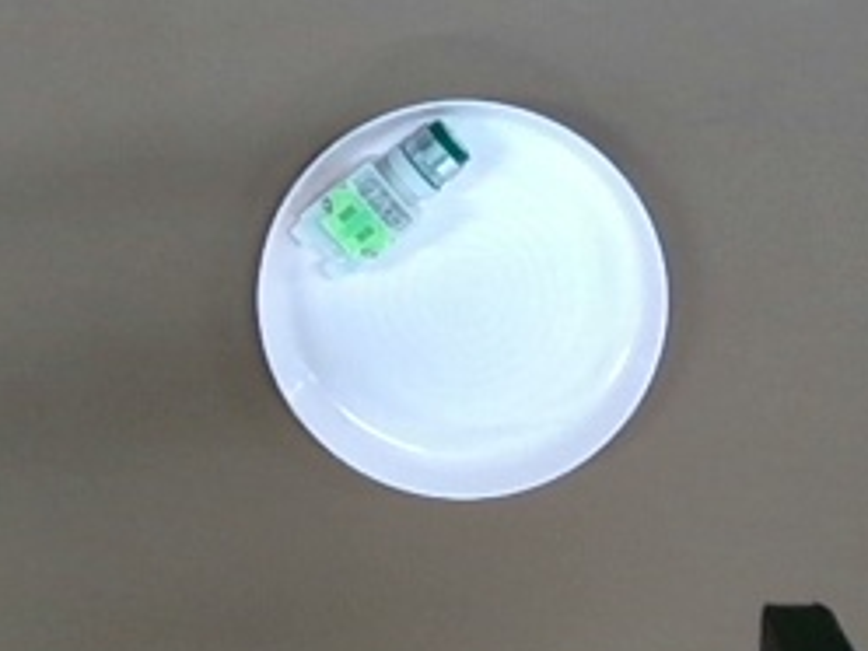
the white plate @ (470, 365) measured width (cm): 18
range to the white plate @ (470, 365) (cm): 63
